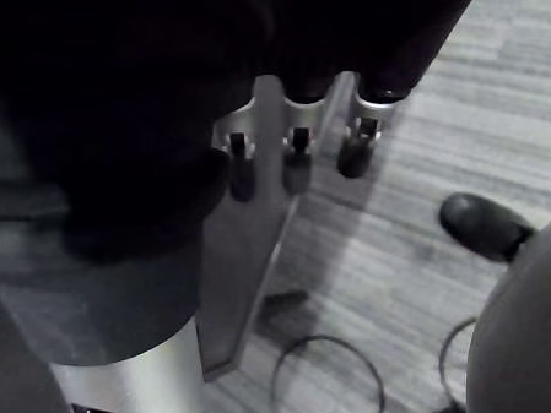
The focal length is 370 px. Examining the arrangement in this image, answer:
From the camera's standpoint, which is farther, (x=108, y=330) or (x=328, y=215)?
(x=328, y=215)

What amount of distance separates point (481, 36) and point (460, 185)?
215 mm

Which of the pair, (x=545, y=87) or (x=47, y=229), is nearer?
(x=47, y=229)

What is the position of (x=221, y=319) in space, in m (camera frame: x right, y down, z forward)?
(-0.057, 0.118, 0.388)

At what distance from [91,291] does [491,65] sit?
1.930 feet

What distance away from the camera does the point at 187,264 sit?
0.105m

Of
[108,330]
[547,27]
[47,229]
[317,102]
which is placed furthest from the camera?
[547,27]

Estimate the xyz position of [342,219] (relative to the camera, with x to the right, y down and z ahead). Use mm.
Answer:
(113, 21, 614)

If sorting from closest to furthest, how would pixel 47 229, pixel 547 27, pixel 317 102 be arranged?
pixel 47 229 → pixel 317 102 → pixel 547 27

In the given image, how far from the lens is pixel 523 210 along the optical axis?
0.497 metres

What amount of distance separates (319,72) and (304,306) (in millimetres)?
593

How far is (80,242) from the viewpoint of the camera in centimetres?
8.2

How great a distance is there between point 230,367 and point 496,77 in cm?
53.3

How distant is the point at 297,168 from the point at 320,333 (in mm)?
531

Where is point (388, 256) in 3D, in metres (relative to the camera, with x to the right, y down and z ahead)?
(0.179, 0.079, 0.578)

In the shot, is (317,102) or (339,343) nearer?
(317,102)

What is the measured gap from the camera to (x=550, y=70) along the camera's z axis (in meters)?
0.479

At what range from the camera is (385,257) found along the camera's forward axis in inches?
22.86

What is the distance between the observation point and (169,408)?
0.143 m

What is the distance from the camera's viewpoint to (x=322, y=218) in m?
0.630

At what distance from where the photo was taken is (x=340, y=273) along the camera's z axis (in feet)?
2.023

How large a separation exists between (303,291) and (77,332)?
56.3 centimetres

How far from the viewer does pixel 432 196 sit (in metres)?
0.548
